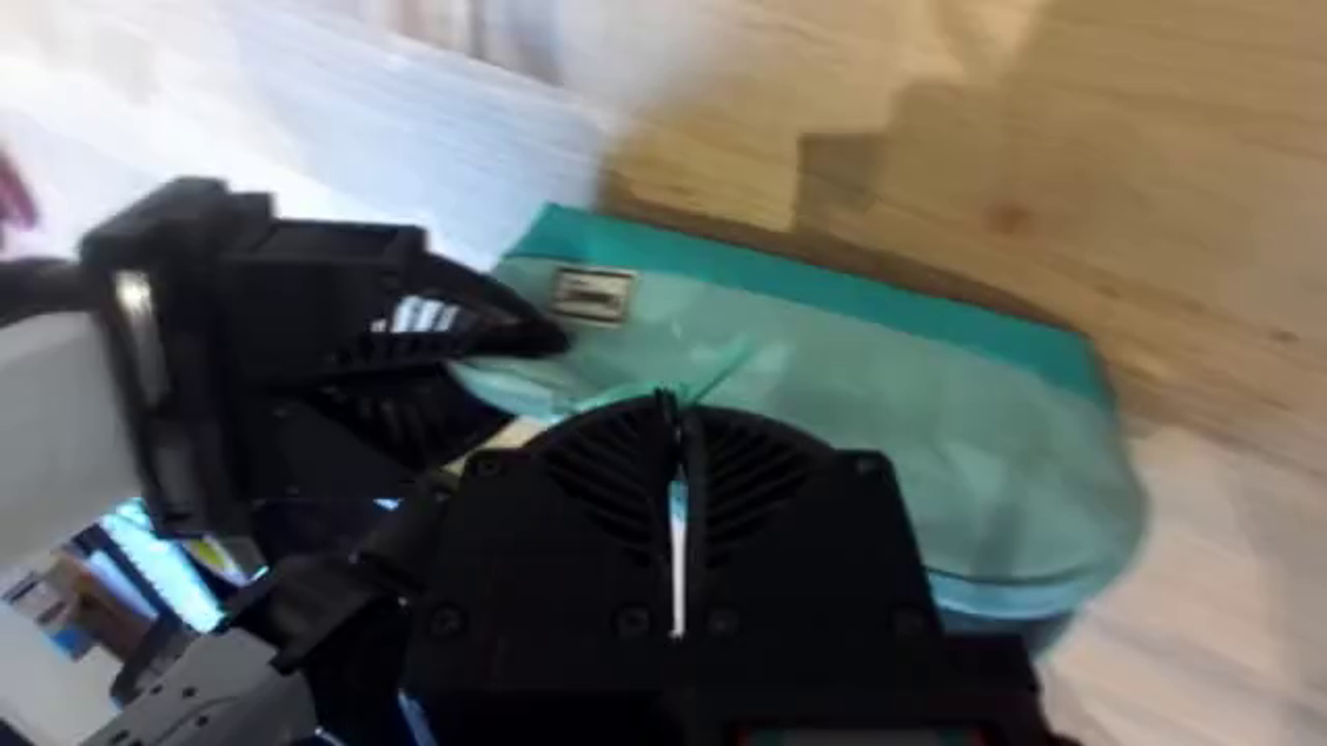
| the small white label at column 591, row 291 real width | 19mm |
